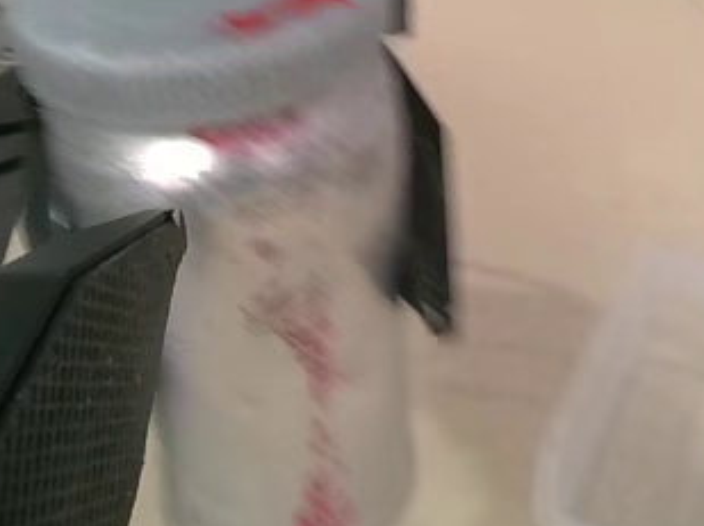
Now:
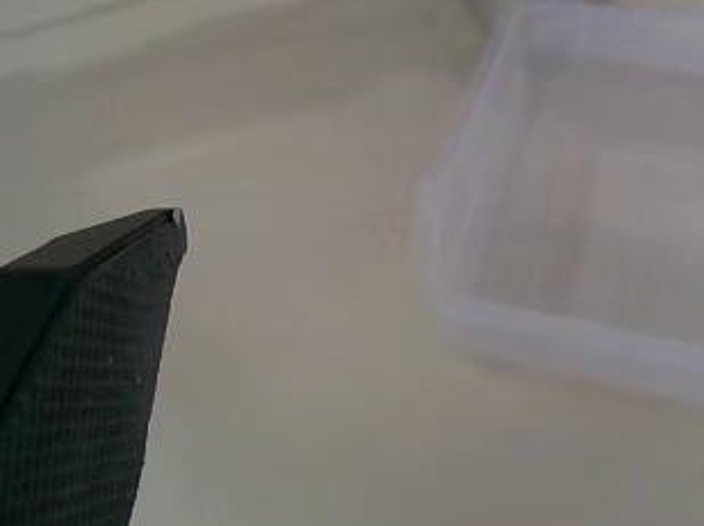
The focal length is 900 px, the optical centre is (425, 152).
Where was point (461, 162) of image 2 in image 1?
[585, 386]
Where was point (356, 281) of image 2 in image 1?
[486, 490]
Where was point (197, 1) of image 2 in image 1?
hidden
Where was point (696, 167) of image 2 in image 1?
out of view
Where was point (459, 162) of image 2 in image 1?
[583, 386]
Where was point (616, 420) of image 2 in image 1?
out of view
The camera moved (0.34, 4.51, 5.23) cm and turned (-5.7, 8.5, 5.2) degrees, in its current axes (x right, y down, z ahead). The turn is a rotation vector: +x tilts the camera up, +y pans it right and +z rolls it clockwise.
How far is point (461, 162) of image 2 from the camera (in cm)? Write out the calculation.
In image 1: (585, 386)
Lens distortion: small
Corrected for the turn = (585, 386) rotated by (5.7, -8.5, -5.2) degrees = (464, 281)
Shift in y = 281 - 162 = 119 px
Pixels from centre = 281 - 152 = 129 px
Depth = (focal length · move down - pixels from centre · move ahead) / shift = (900 · 4.51 - 129 · 5.23) / 119 = (4059 - 674.67) / 119 = 3384.33 / 119 = 28.4 cm
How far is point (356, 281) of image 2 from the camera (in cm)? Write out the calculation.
In image 1: (486, 490)
Lens distortion: small
Corrected for the turn = (486, 490) rotated by (5.7, -8.5, -5.2) degrees = (378, 390)
Shift in y = 390 - 281 = 109 px
Pixels from centre = 390 - 152 = 238 px
Depth = (focal length · move down - pixels from centre · move ahead) / shift = (900 · 4.51 - 238 · 5.23) / 109 = (4059 - 1244.74) / 109 = 2814.26 / 109 = 25.8 cm
